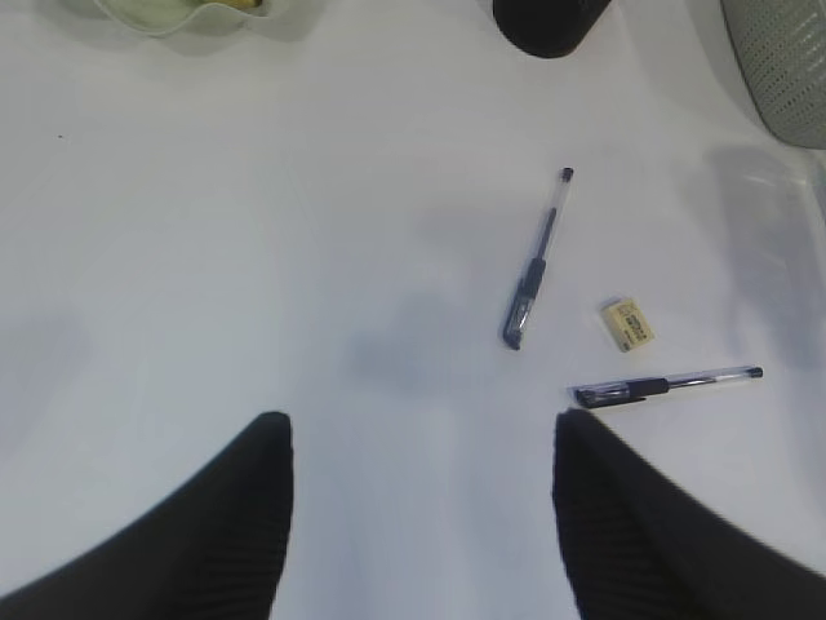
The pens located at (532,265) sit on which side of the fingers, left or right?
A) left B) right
B
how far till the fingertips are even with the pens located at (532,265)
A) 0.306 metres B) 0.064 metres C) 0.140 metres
A
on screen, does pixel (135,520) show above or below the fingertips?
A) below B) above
A
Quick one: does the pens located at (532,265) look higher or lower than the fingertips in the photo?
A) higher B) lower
A
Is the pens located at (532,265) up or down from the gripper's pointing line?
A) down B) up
A
